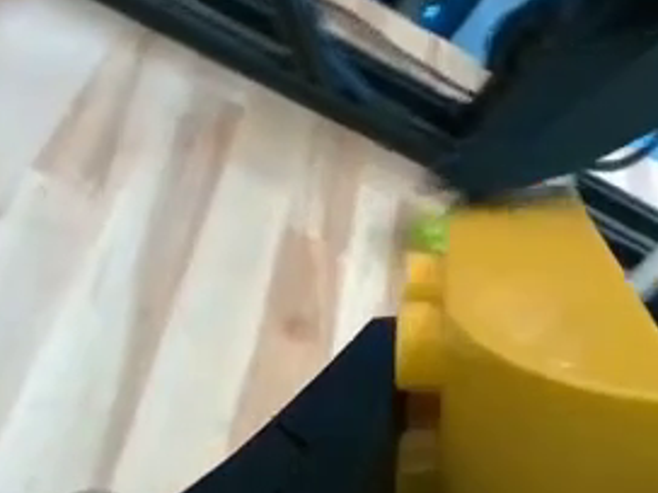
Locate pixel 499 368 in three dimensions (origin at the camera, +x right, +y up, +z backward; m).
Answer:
(0.015, -0.010, -0.067)

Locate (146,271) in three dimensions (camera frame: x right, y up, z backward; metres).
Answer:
(-0.090, -0.013, -0.410)

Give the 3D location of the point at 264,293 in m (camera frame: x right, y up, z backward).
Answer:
(-0.033, -0.025, -0.435)

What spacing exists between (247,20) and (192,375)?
0.900 feet

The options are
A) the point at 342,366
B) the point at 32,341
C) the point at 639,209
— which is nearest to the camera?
the point at 342,366

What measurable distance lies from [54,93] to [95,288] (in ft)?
0.429

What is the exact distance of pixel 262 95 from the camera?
540mm

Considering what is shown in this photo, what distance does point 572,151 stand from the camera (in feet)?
0.342

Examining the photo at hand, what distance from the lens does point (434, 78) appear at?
2.054 ft

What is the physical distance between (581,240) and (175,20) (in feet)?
1.548

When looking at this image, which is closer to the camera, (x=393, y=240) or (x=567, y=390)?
(x=567, y=390)

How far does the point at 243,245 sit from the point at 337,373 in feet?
1.187

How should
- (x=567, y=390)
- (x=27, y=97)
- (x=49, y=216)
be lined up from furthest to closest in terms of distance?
(x=27, y=97) → (x=49, y=216) → (x=567, y=390)

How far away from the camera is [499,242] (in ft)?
0.310

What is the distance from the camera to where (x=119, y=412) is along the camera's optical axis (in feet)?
1.175

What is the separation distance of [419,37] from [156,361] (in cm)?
42.2

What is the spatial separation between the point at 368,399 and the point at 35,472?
0.282 metres

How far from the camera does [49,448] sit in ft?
1.099

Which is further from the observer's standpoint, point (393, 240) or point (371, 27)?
point (371, 27)

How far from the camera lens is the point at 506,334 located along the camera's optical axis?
7.1 cm

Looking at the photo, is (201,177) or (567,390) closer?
(567,390)

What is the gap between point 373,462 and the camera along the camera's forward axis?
69 mm

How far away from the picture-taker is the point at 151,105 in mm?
484
